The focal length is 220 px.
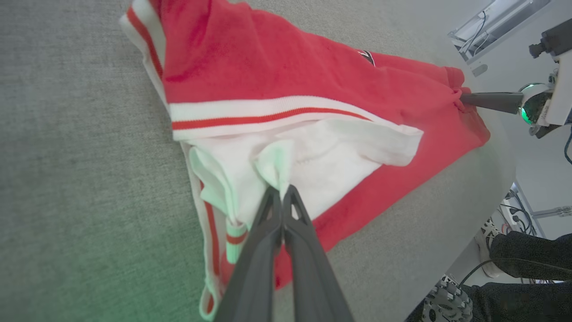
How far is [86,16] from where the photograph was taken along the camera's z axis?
136mm

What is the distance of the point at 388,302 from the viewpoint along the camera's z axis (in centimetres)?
16.5

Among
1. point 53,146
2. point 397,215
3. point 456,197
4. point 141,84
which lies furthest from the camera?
point 456,197

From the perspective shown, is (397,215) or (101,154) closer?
(101,154)

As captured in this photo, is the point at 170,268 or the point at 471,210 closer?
the point at 170,268

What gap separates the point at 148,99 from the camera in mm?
131

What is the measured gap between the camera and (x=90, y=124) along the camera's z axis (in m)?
0.113

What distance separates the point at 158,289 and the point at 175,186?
50 mm

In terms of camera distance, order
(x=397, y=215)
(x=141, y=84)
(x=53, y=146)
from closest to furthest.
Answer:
(x=53, y=146), (x=141, y=84), (x=397, y=215)

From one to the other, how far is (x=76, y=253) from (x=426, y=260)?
250 mm

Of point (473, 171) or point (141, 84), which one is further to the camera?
point (473, 171)

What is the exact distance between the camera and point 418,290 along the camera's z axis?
182 mm

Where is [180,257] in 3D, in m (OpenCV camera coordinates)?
(-0.053, 0.054, 0.110)

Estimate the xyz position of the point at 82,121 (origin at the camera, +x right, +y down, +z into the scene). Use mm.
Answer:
(-106, -16, 112)

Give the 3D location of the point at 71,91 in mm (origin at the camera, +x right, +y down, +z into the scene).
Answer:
(-116, -32, 115)

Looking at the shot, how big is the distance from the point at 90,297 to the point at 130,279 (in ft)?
0.052

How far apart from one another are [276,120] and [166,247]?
0.090 metres

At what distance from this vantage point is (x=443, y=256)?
8.28 inches

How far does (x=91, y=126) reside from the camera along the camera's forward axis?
11.3 centimetres

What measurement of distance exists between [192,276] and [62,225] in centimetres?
6.3

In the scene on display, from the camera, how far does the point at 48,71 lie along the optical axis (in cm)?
11.4

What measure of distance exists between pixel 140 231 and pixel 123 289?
1.01 inches

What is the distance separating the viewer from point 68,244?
0.304 ft
